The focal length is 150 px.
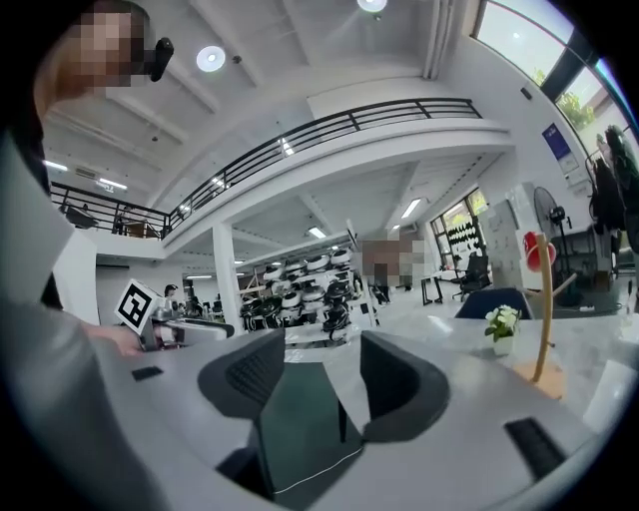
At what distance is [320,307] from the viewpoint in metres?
1.790

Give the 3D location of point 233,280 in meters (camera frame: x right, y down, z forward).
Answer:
(-1.464, 0.393, 2.246)

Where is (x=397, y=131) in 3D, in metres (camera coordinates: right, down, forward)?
(1.007, -1.680, 1.530)

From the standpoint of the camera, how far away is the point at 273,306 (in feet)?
6.581

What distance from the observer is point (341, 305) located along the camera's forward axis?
1.696 metres

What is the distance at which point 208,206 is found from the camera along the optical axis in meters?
2.288

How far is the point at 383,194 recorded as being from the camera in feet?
10.466

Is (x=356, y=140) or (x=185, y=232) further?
(x=185, y=232)

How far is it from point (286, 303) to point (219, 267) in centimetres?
132.3

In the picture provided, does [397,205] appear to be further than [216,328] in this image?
Yes

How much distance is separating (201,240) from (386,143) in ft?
12.407

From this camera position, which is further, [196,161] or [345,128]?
[196,161]

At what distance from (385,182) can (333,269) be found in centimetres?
220.9

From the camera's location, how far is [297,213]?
128.34 inches

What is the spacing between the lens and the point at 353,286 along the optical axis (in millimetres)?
2005

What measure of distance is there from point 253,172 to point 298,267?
207.6 centimetres

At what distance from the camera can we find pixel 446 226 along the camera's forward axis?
4166 millimetres

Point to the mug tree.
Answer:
(547, 317)
